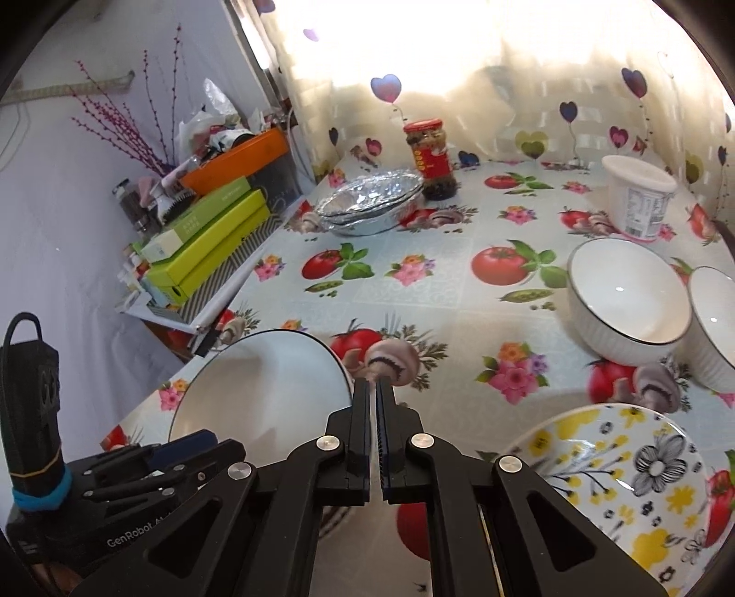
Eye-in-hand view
### Compare the depth of the red-lidded jar at [429, 155] and the table at [413, 294]; which is closer to the camera?
table

### the camera and point [545, 363] less than 9 cm apart?
no

### What's the distance from my viewpoint to point [191, 376] (cm)? Number only.
33.3

### Could you tell me how far apart point [191, 376] and the red-lidded jar at [429, 155] really are (cm)? Number only.
48.3

### From this vantage point, how far off is point [491, 98] (cm)? Number only.
38.6

### camera to point [380, 555] distance pls
(Unit: cm) Number only.
13.6

